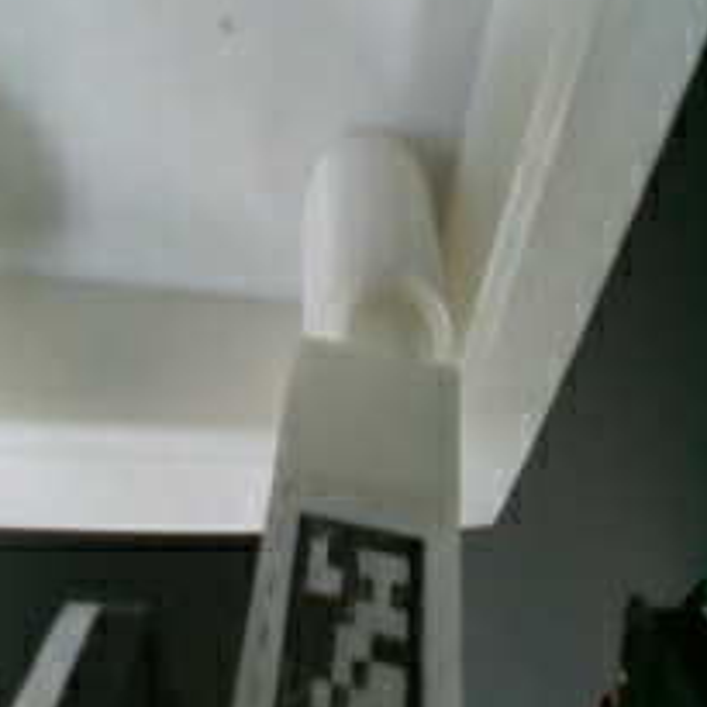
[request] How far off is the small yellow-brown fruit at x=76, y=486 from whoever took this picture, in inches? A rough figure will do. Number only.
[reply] Small yellow-brown fruit not visible
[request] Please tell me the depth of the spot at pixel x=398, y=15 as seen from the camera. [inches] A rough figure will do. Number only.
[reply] 4
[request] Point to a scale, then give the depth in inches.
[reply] Not in frame
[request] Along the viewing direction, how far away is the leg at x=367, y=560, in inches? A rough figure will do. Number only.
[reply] 3
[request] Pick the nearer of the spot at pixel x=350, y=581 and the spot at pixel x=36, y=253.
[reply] spot at pixel x=350, y=581
